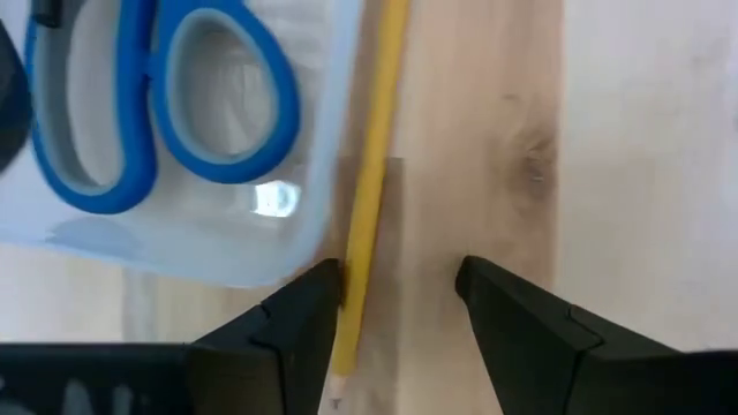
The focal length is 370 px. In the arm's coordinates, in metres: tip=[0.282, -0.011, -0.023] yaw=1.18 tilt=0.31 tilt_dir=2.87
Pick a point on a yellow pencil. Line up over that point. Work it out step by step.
Yellow pencil: pixel (371, 186)
Spot straight below the gripper: (405, 276)
Offset right in the image ≈ -0.010 m
Offset up in the image ≈ 0.026 m
Image right, in the arm's axes = (cos(yaw), sin(yaw)) = (cos(1.18), sin(1.18)) = (0.381, 0.925)
Image up, in the arm's axes = (-sin(yaw), cos(yaw)) = (-0.925, 0.381)
Move = offset right · image right + offset up · image up = -0.010 · (0.381, 0.925) + 0.026 · (-0.925, 0.381) = (-0.028, 0.001) m
Target = tip + move = (0.282, -0.011) + (-0.028, 0.001) = (0.254, -0.010) m
Length of the move = √((-0.028)² + 0.001²) = 0.028 m
Lined up to begin with (within 0.02 m)? 0.028 ≥ 0.02, so no
